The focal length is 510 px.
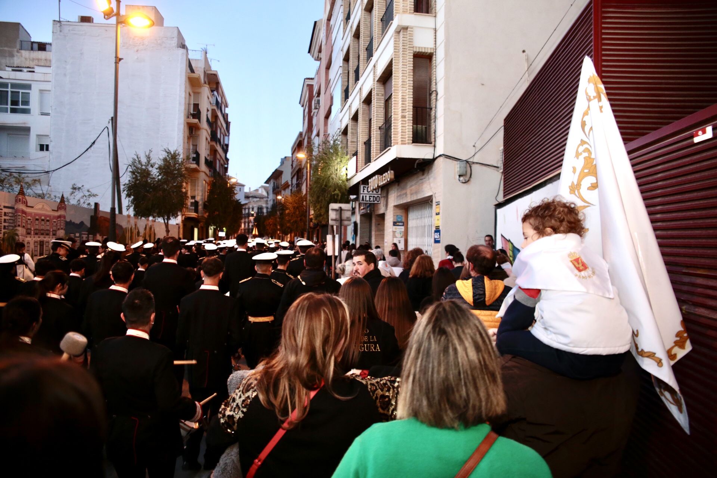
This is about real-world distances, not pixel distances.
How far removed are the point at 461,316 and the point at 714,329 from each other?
2271 mm

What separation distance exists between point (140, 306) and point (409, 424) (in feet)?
8.56

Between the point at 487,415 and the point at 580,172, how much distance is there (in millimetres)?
2503

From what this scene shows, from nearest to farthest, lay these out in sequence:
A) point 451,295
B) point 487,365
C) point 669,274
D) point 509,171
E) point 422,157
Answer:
point 487,365 < point 669,274 < point 451,295 < point 509,171 < point 422,157

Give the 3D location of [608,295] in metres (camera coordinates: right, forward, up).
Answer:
(1.22, 2.49, -0.27)

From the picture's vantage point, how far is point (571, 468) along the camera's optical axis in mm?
2467

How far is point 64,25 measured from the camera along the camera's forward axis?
113ft

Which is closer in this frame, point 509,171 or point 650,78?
point 650,78

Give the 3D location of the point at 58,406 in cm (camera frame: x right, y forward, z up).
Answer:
(-61, 103, -34)

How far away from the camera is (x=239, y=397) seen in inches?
93.4

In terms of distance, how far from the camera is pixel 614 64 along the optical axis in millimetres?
5926

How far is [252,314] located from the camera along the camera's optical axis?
670cm

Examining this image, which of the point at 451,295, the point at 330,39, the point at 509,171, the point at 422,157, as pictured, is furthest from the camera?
the point at 330,39

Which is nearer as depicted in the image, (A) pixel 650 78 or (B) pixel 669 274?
(B) pixel 669 274

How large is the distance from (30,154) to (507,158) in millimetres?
35532

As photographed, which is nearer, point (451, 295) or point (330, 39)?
point (451, 295)

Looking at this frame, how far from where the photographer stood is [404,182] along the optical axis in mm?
17766

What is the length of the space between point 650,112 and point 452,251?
4.52 m

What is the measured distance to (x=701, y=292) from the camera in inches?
129

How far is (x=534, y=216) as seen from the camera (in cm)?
292

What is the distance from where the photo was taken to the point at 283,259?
332 inches

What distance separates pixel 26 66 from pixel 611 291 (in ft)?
158

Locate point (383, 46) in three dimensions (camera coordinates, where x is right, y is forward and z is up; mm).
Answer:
(826, 16906, 6391)
